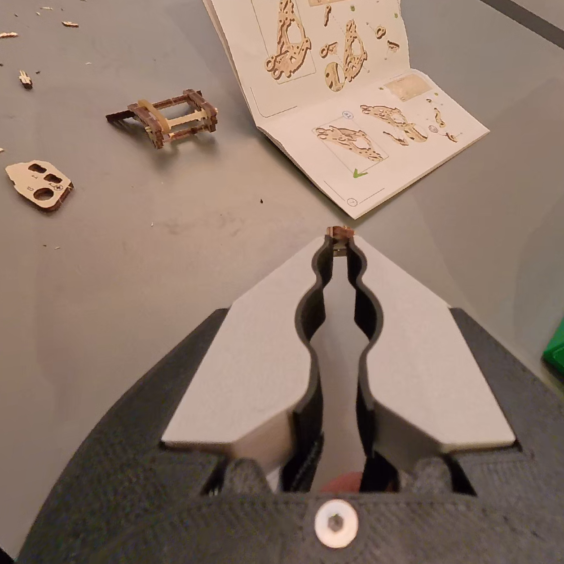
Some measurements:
Guess how far the spot at pixel x=159, y=181 is from the lens.
Answer:
21.0 cm
Distance of the spot at pixel x=480, y=317 from the lens?
Answer:
18.6 cm
Is the spot at pixel x=343, y=366 more than 20 cm from where the picture was taken?
Answer:
no
